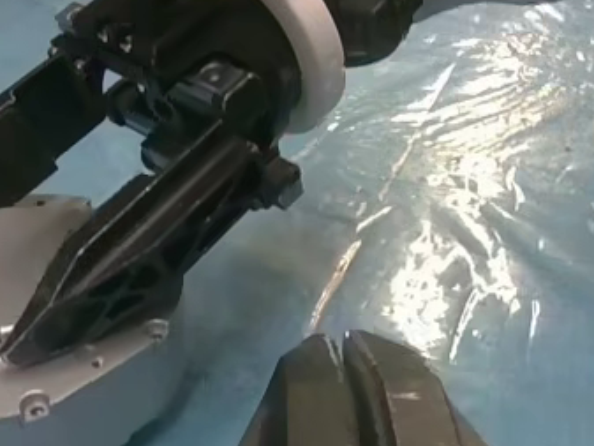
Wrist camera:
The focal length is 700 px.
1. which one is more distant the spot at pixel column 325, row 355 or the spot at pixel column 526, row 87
spot at pixel column 526, row 87
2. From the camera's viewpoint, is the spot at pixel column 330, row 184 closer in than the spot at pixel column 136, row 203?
No
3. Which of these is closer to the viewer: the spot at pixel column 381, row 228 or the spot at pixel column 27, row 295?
spot at pixel column 27, row 295
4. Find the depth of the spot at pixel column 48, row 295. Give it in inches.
5.7
